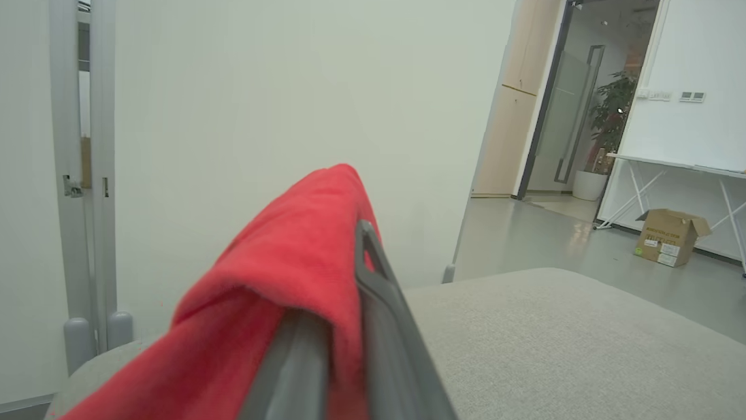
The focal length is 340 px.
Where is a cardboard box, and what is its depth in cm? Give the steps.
Location: (674, 236)
Endpoints: (664, 264), (682, 212)
Apparent size = √((682 - 664)² + (264 - 212)²) = 55 px
Real size ≈ 35.4 cm
Depth = focal length · real size / apparent size = 340 · 35.4 / 55 = 218.8 cm
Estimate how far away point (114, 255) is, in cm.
60.4
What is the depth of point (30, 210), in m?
0.527
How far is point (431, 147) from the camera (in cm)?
91.4
